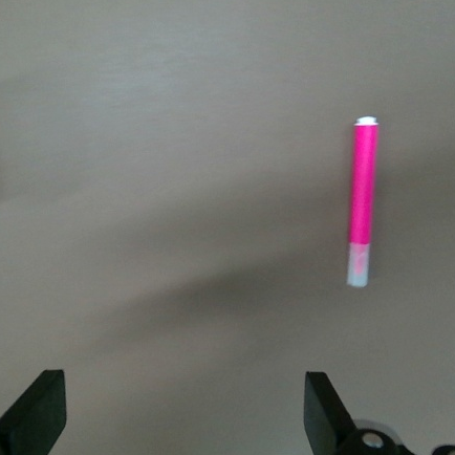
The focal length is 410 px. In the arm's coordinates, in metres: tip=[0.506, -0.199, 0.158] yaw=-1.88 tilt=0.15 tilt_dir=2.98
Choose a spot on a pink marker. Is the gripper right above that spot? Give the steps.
Pink marker: pixel (364, 199)
Where the gripper would land: (193, 258)
Gap right in the image ≈ 0.130 m
Gap up in the image ≈ 0.044 m
Image right, in the arm's axes = (cos(yaw), sin(yaw)) = (cos(-1.88), sin(-1.88)) = (-0.304, -0.953)
Image up, in the arm's axes = (-sin(yaw), cos(yaw)) = (0.953, -0.304)
Move = gap right * image right + gap up * image up = 0.130 * (-0.304, -0.953) + 0.044 * (0.953, -0.304) = (0.002, -0.137) m
Target = tip + move = (0.506, -0.199) + (0.002, -0.137) = (0.508, -0.336) m
Distance to move = sqrt(0.002^2 + (-0.137)^2) = 0.137 m
Lined up (within 0.02 m)? 0.137 >= 0.02, so no
